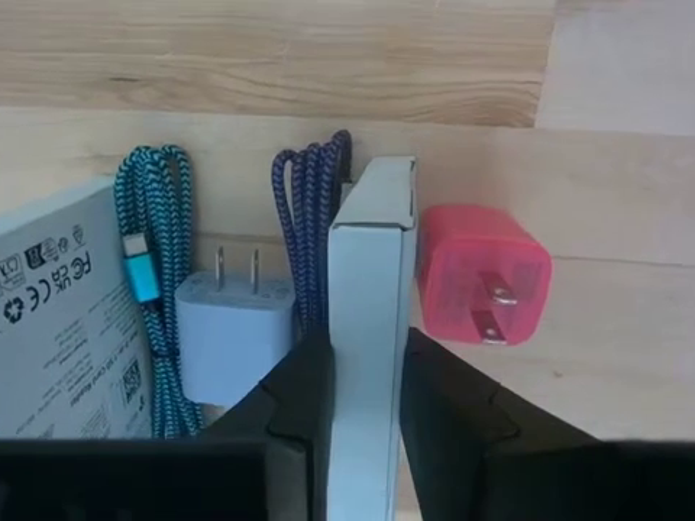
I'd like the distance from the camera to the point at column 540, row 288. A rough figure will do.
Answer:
~136 mm.
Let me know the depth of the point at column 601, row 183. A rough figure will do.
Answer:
~163 mm.
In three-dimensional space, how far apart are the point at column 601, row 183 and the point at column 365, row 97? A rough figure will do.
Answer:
~85 mm.
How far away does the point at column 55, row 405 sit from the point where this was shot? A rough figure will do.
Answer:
~133 mm.
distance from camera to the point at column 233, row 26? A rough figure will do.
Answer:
~150 mm.
